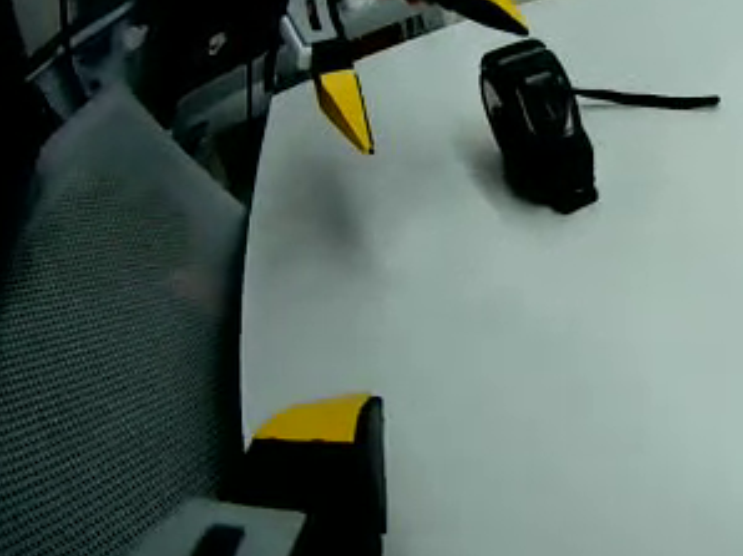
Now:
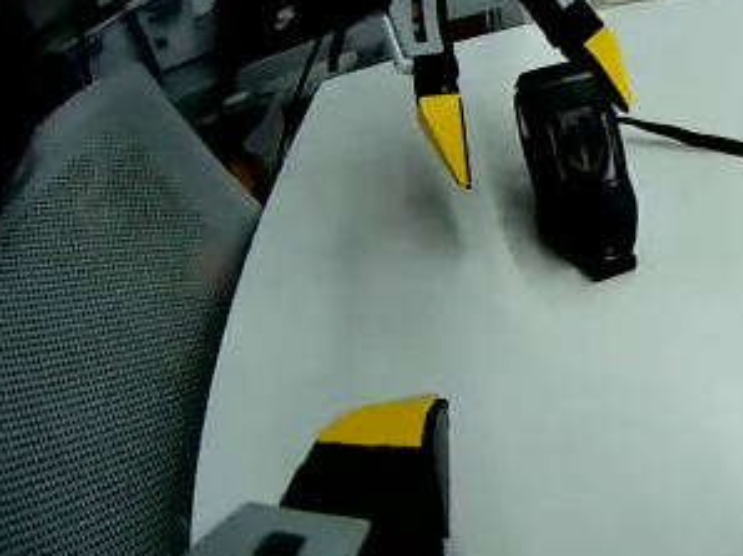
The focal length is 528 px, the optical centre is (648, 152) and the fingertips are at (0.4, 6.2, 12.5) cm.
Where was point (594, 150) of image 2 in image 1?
[556, 105]
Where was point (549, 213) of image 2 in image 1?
[517, 166]
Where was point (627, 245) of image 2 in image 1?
[589, 181]
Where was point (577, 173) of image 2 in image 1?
[544, 123]
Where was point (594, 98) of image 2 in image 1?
[550, 65]
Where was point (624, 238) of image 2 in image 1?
[586, 175]
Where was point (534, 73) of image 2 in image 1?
[494, 53]
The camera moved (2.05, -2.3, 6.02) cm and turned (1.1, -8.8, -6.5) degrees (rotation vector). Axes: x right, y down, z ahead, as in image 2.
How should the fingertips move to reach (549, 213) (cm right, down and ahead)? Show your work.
Same point in image 1: (517, 166)
Lens distortion: small
With the camera's turn undone = (517, 166) rotated by (-1.1, 8.8, 6.5) degrees = (599, 166)
Disparity in x = 599 - 549 = 50 px
Pixels from centre = 599 - 648 = -49 px
Depth = (focal length * move right - pixels from centre * move ahead) / disparity = (528 * 2.05 - (-49) * 6.02) / 50 = (1082.4 - (-294.98)) / 50 = 1377.38 / 50 = 27.5 cm
Right of the camera = (x - centre x) * depth / focal length = (549 - 648) * 27.5 / 528 = -5.2 cm
Down from the camera = (y - centre y) * depth / focal length = (213 - 152) * 27.5 / 528 = 3.2 cm
From the fingertips = (right, down, depth) - fingertips = (-5.2, 3.2, 27.5) - (0.4, 6.2, 12.5) = (-5.6, -3.0, 15.0) cm
Between the fingers? no
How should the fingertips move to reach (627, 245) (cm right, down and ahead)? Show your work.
Same point in image 1: (589, 181)
Lens distortion: small
With the camera's turn undone = (589, 181) rotated by (-1.1, 8.8, 6.5) degrees = (667, 189)
Disparity in y = 189 - 245 = -56 px
Pixels from centre = 189 - 152 = 37 px
Depth = (focal length * move down - pixels from centre * move ahead) / disparity = (528 * (-2.3) - 37 * 6.02) / (-56) = (-1214.4 - 222.74) / (-56) = -1437.14 / (-56) = 25.7 cm
Right of the camera = (x - centre x) * depth / focal length = (627 - 648) * 25.7 / 528 = -1.0 cm
Down from the camera = (y - centre y) * depth / focal length = (245 - 152) * 25.7 / 528 = 4.5 cm
From the fingertips = (right, down, depth) - fingertips = (-1.0, 4.5, 25.7) - (0.4, 6.2, 12.5) = (-1.4, -1.7, 13.2) cm
Between the fingers? no
